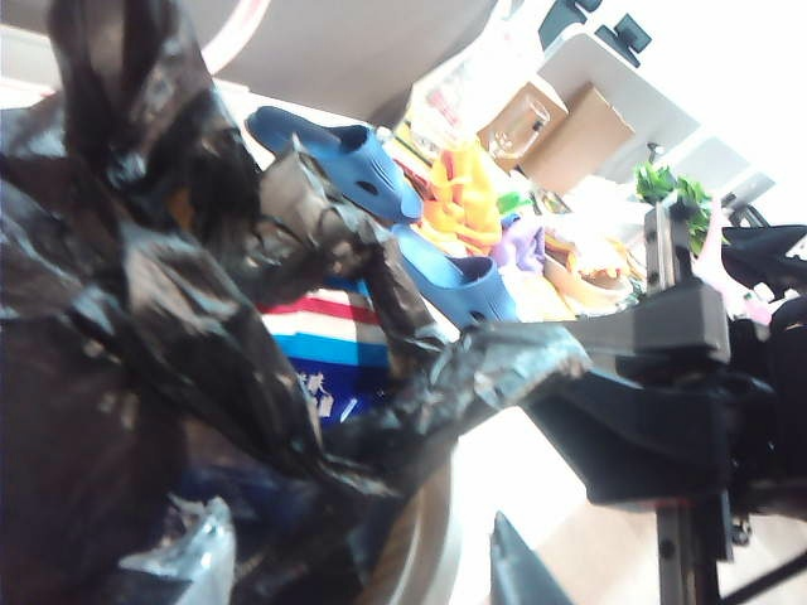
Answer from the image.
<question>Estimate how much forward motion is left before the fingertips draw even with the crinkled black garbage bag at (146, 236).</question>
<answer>The crinkled black garbage bag at (146, 236): 4.6 cm.</answer>
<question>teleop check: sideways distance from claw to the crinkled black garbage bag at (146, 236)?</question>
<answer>Estimate: 4.6 cm left.</answer>
